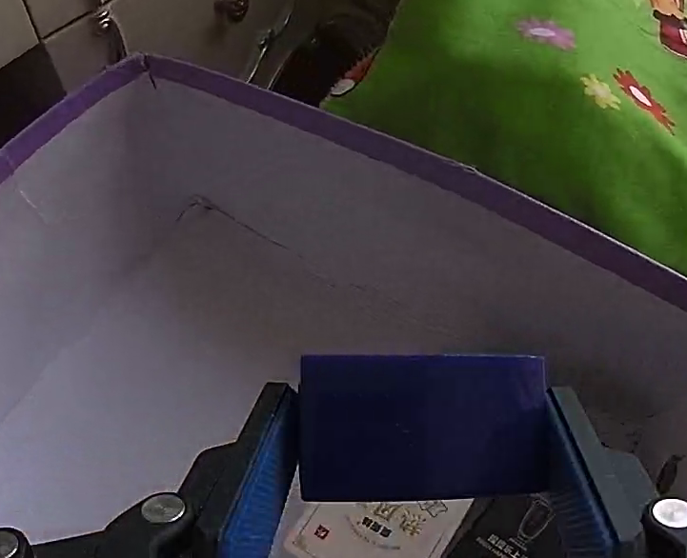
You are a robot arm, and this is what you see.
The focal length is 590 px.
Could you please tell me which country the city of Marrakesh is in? Marrakesh is in Morocco.
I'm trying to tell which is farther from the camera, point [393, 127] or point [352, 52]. Point [352, 52]
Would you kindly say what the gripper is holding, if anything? A dark blue box
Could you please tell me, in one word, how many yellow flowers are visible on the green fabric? One
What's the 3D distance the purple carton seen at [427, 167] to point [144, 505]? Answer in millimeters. Roughly 161 millimetres
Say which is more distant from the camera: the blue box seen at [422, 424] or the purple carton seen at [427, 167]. The purple carton
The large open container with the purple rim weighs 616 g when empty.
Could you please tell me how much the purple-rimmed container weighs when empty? 616 g
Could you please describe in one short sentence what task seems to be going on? The gripper seems to be putting an item into a large open box or taking it out.
